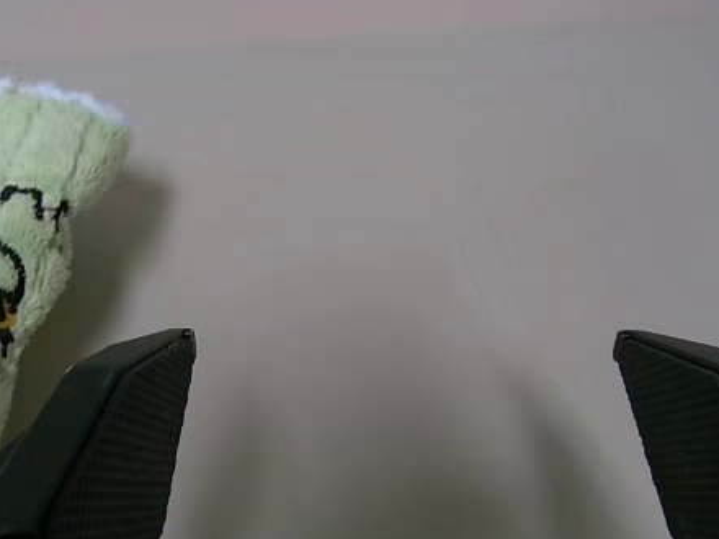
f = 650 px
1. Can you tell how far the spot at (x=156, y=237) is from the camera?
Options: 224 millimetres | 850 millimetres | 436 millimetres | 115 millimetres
224 millimetres
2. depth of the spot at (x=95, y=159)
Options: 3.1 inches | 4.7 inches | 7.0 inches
7.0 inches
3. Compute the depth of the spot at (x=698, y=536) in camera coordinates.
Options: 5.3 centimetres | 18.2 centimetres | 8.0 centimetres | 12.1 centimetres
8.0 centimetres
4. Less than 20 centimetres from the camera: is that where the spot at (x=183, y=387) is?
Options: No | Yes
Yes
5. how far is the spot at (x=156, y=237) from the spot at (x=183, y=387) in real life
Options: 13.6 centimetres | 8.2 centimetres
13.6 centimetres
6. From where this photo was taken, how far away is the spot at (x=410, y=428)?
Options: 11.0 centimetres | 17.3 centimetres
17.3 centimetres
